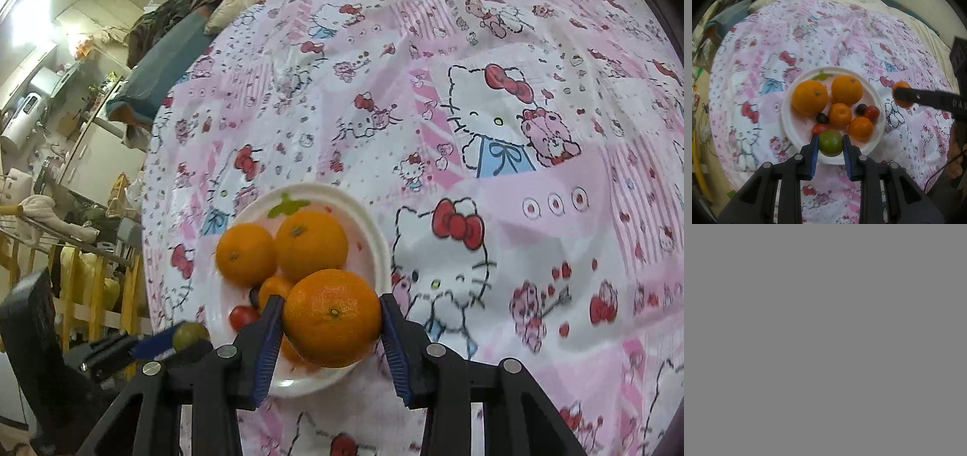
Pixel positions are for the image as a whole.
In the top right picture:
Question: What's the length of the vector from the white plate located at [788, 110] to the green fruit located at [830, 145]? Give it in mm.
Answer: 111 millimetres.

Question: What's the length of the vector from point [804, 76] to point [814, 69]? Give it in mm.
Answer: 28 millimetres.

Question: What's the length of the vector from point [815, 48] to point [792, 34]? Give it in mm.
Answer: 131 millimetres.

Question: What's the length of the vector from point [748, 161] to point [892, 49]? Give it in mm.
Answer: 518 millimetres.

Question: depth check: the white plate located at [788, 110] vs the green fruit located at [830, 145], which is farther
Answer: The white plate.

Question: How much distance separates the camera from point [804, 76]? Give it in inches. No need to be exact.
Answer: 8 inches.

